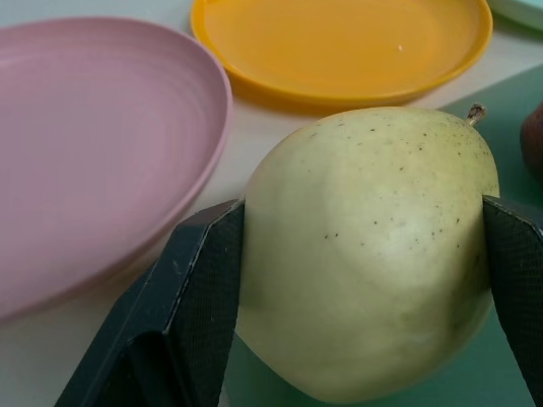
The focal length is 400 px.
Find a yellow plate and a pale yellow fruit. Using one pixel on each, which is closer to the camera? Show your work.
Yellow plate: pixel (343, 24), depth ≈ 28.7 cm
Pale yellow fruit: pixel (366, 276), depth ≈ 8.3 cm
Depths: 8.3 < 28.7
Closer: pale yellow fruit
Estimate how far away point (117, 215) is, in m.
0.175
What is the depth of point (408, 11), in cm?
29.8
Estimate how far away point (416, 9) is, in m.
0.299
